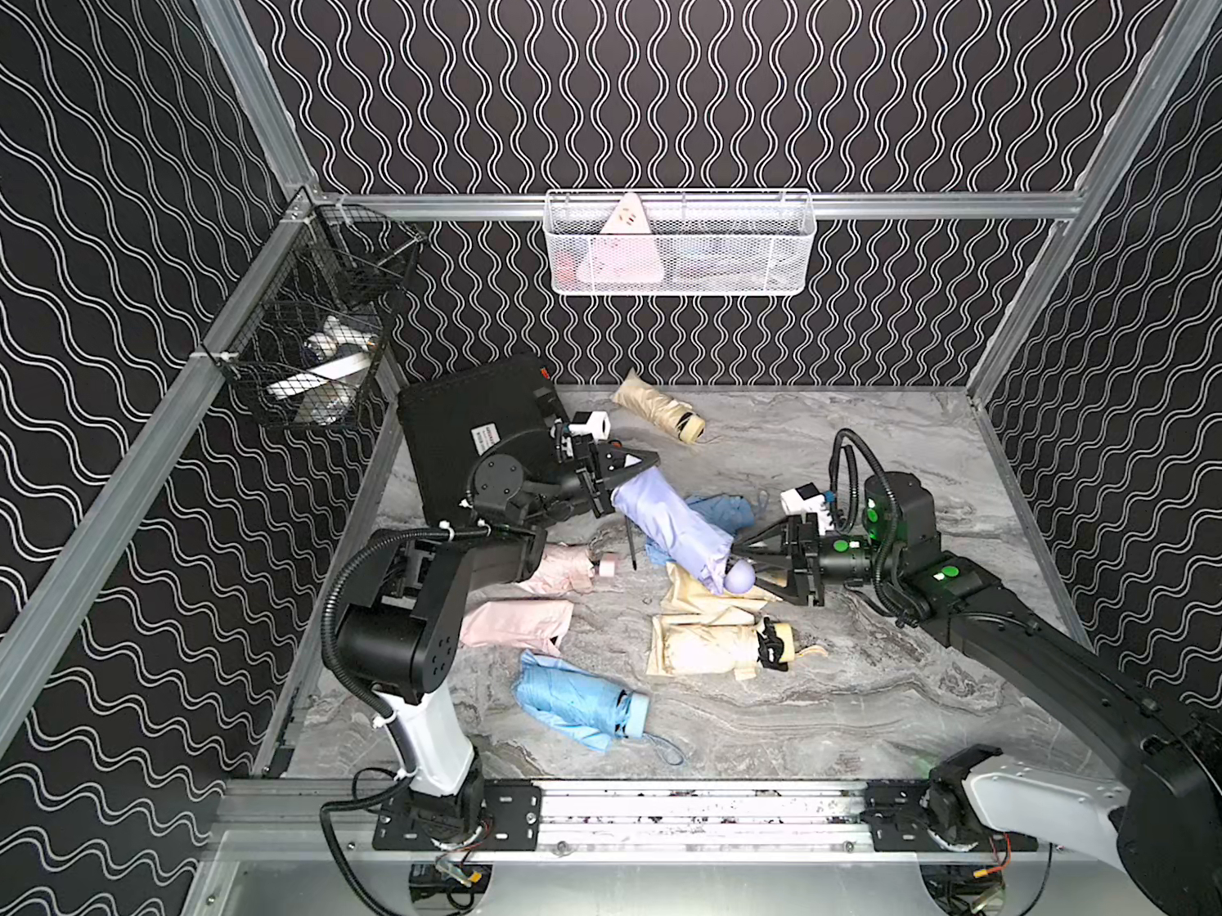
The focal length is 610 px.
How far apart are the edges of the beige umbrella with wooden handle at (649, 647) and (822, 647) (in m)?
0.25
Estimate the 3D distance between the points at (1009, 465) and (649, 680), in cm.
80.7
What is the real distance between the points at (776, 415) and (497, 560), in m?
0.70
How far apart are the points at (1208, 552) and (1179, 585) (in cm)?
7.0
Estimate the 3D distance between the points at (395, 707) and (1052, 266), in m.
1.15
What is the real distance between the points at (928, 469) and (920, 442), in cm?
6.7
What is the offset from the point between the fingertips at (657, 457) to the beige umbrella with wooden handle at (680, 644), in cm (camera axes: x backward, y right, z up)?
-6.9, 3.3, -26.3
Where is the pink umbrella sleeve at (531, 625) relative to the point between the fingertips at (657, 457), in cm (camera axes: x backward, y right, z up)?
-8.5, -18.0, -24.0
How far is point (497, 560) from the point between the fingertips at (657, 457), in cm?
24.1
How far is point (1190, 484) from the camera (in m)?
0.75
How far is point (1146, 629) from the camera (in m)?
0.82
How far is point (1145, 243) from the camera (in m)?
0.85
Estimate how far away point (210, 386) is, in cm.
70.5
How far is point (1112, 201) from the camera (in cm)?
91.8
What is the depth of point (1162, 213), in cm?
82.5
